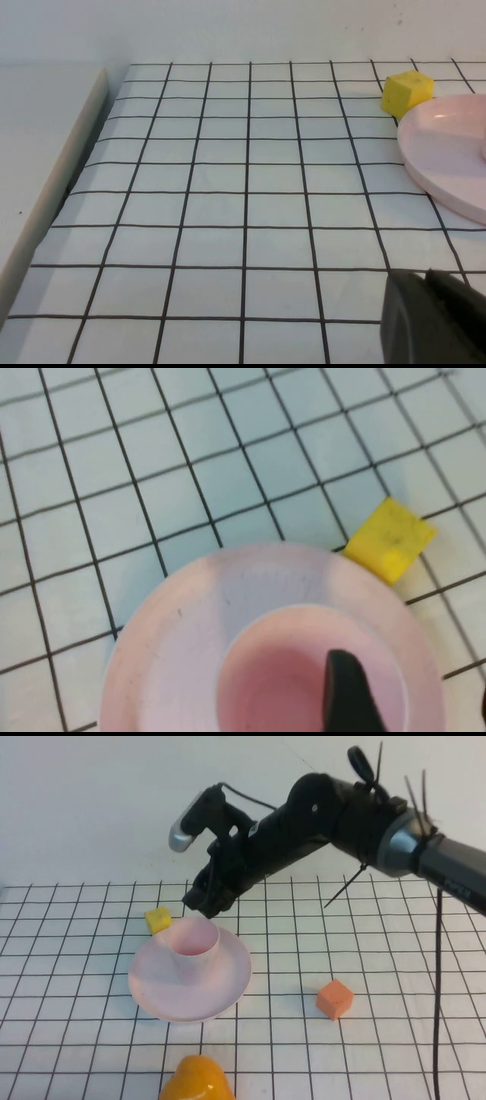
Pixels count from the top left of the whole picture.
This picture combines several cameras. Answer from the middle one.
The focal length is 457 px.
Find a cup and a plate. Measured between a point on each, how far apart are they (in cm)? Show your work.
Cup: pixel (278, 679), depth ≈ 26.6 cm
Plate: pixel (164, 632), depth ≈ 27.4 cm
Difference in the image plane ≈ 7.2 cm
Depth difference = 27.4 - 26.6 = 0.8 cm
Distance = √(difference in the image plane² + depth difference²) = √(7.2² + 0.8²) = 7.2 cm
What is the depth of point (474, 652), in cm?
27.0
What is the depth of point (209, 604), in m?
0.281
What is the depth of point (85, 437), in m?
0.334
